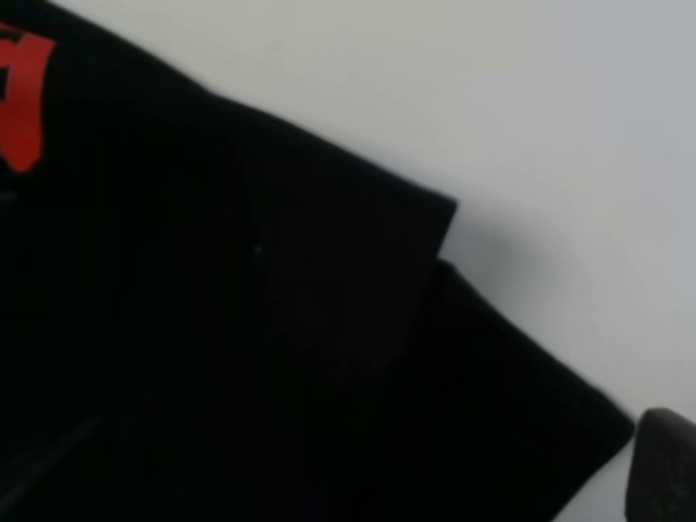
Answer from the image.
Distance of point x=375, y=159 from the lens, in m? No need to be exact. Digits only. 0.22
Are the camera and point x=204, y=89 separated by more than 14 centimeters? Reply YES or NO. YES.
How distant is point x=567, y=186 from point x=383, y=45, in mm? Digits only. 81
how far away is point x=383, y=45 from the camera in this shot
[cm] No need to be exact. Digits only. 22
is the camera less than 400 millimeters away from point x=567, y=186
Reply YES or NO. YES.
